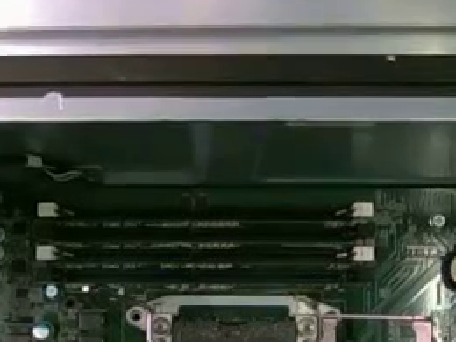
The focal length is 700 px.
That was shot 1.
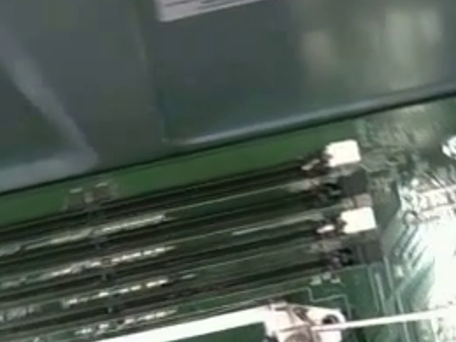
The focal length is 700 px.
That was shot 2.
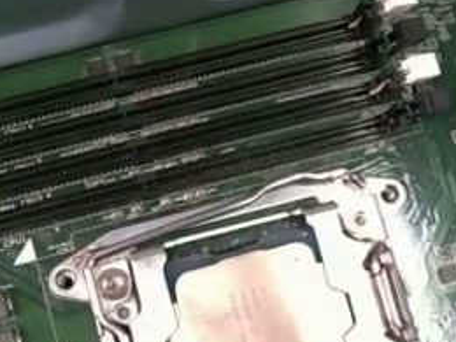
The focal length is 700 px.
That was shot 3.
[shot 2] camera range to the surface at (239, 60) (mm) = 160
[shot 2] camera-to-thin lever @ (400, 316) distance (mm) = 221
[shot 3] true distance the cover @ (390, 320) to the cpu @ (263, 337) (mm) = 35
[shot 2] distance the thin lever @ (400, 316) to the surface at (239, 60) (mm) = 107
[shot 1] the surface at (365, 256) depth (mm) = 324
